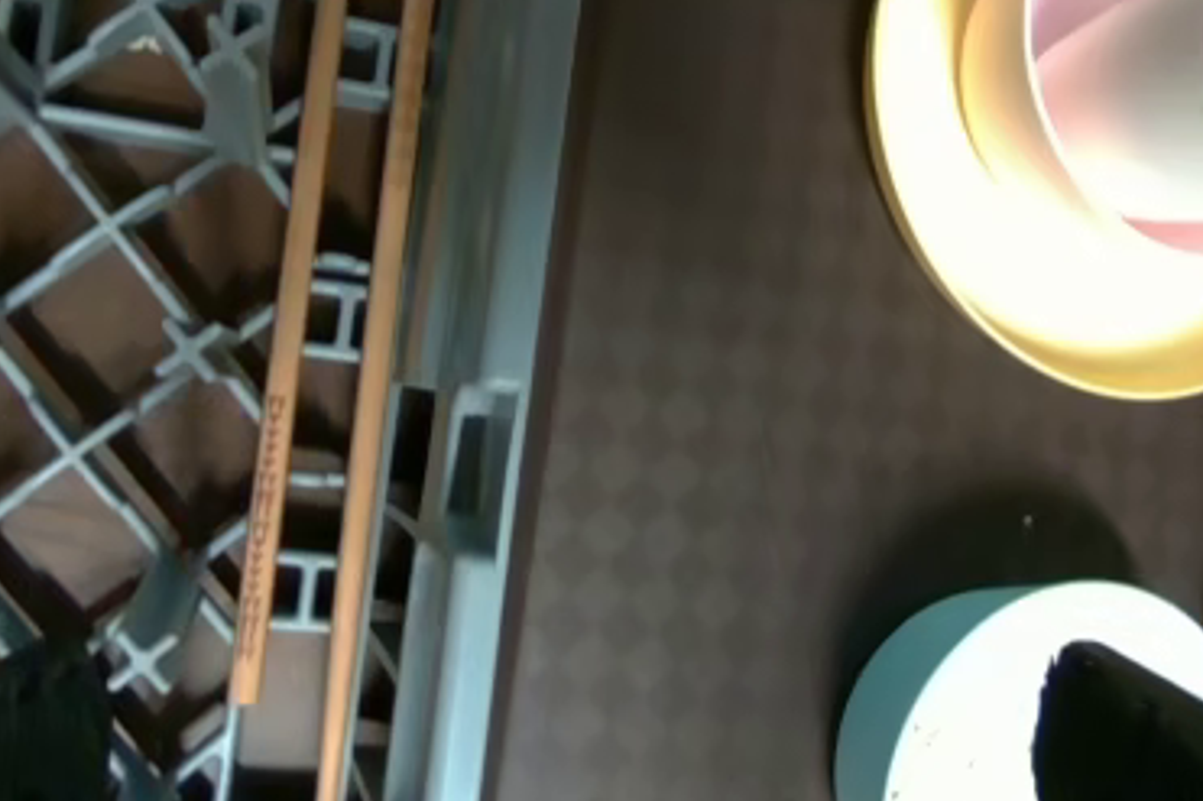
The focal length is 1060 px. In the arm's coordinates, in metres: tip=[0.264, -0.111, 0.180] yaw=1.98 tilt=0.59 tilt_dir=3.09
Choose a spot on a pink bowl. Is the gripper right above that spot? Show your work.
Pink bowl: at (1104, 40)
Going straight down, the gripper lands at: (360, 510)
Gap right in the image ≈ 0.191 m
Gap up in the image ≈ 0.125 m
Image right, in the arm's axes = (cos(yaw), sin(yaw)) = (cos(1.98), sin(1.98)) = (-0.398, 0.917)
Image up, in the arm's axes = (-sin(yaw), cos(yaw)) = (-0.917, -0.398)
Move = gap right * image right + gap up * image up = 0.191 * (-0.398, 0.917) + 0.125 * (-0.917, -0.398) = (-0.191, 0.125) m
New position = tip + move = (0.264, -0.111) + (-0.191, 0.125) = (0.073, 0.014) m
Distance to move = sqrt((-0.191)^2 + 0.125^2) = 0.228 m
Lined up (within 0.02 m)? 0.228 >= 0.02, so no
